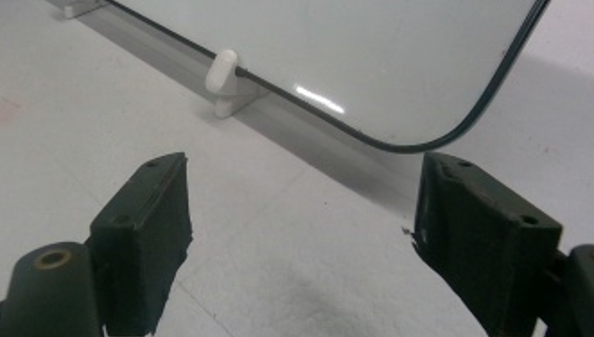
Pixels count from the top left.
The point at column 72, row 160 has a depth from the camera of 18.7 cm.
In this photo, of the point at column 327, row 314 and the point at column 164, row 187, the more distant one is the point at column 327, row 314.
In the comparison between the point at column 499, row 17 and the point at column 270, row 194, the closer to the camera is the point at column 499, row 17.
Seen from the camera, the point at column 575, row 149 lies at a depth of 20.4 cm.
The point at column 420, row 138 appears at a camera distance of 15.7 cm.
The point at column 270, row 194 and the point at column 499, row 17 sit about 11.3 cm from each other.
